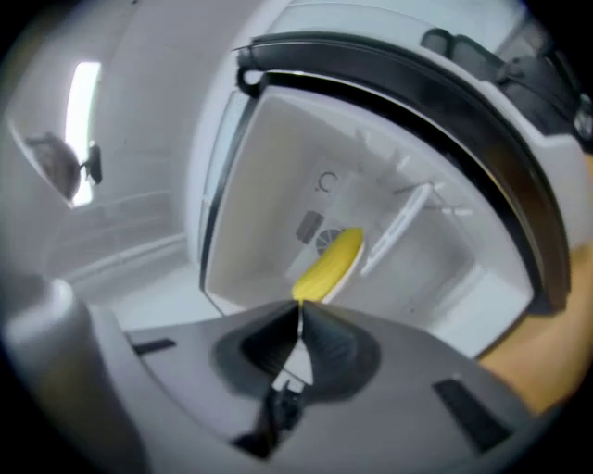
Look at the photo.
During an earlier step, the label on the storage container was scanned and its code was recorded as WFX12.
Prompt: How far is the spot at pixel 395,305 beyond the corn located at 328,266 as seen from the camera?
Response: 9 centimetres, approximately.

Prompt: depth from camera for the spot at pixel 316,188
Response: 31 centimetres.

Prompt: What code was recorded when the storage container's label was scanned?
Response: WFX12

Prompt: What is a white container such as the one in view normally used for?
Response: It is normally used for holding or storing items.

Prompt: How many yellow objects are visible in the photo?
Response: One

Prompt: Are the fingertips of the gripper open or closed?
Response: Closed

